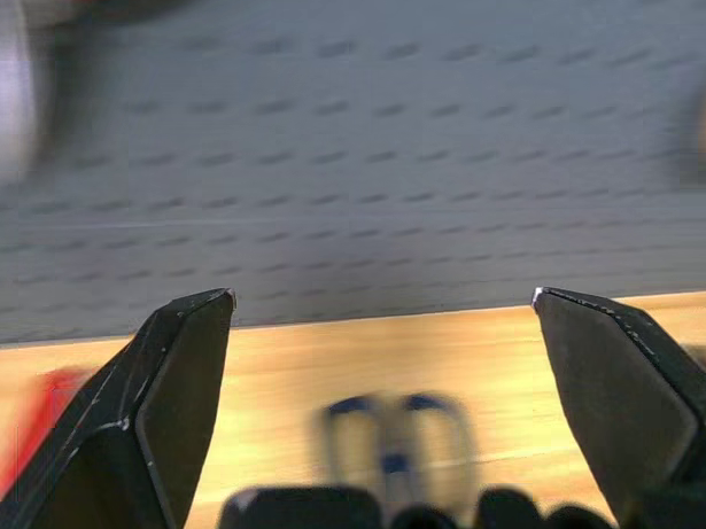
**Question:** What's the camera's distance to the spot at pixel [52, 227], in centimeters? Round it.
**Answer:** 20 cm.

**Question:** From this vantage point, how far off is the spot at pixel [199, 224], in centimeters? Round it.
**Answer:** 22 cm.

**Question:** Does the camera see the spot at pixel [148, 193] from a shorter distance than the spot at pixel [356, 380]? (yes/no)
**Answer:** Yes.

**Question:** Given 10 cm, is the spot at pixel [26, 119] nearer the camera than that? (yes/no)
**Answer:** No.

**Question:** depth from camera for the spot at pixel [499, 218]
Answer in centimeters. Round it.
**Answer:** 25 cm.

